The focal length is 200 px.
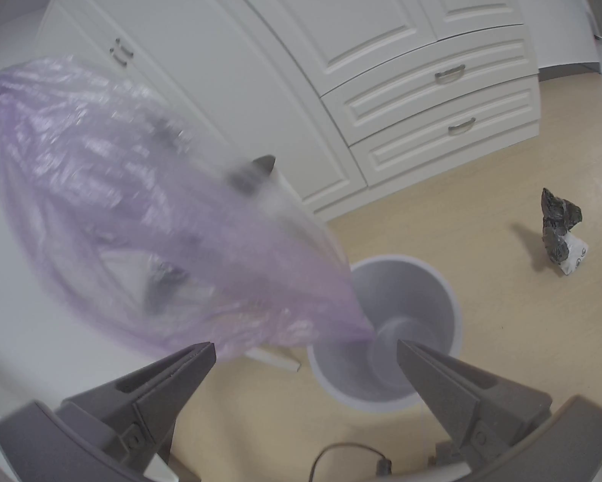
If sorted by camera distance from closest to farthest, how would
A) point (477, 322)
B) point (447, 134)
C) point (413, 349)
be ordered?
point (413, 349) < point (477, 322) < point (447, 134)

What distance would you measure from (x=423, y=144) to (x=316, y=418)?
0.89m

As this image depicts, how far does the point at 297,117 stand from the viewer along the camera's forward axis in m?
0.56

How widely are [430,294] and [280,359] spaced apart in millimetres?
398

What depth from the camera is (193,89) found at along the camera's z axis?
0.49 m

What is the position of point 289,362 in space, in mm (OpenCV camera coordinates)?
(-31, 335, 491)

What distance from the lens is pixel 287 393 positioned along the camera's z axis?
47.6 cm

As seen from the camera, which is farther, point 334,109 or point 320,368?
point 334,109

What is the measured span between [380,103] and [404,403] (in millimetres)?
696

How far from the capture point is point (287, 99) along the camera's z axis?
1.714 ft

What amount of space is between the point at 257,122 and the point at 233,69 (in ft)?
0.60

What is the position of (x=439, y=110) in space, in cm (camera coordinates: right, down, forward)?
(43.8, -41.8, 47.7)

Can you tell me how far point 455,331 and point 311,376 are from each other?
0.43 metres

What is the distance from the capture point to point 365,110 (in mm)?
523

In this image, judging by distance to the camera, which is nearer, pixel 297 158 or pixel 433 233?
pixel 433 233

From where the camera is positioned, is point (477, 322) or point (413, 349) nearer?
point (413, 349)

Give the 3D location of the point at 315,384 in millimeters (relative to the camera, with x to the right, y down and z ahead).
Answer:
(40, 385, 455)

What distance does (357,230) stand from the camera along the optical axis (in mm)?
731

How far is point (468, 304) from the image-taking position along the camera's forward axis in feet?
1.18

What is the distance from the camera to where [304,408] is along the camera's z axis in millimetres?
421

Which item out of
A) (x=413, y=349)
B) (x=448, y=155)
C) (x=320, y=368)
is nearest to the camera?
(x=413, y=349)

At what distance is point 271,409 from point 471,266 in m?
0.68

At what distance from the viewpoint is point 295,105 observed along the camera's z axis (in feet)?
1.75
